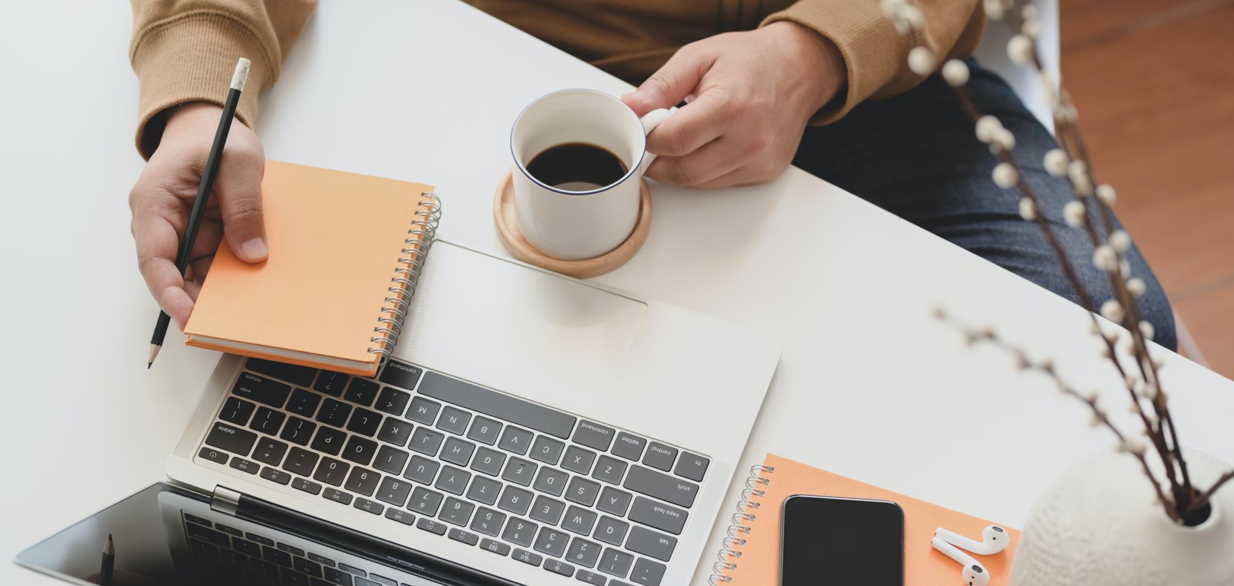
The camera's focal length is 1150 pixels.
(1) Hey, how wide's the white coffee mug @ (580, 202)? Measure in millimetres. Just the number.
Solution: 71
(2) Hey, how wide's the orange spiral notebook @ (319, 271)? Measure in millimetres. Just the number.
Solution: 120
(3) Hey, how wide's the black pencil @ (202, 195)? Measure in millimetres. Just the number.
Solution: 6
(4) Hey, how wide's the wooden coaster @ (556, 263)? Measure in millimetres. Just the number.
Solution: 85
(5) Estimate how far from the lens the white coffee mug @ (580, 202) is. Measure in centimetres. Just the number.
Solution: 61.0
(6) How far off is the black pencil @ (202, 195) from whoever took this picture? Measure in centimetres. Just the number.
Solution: 63.9
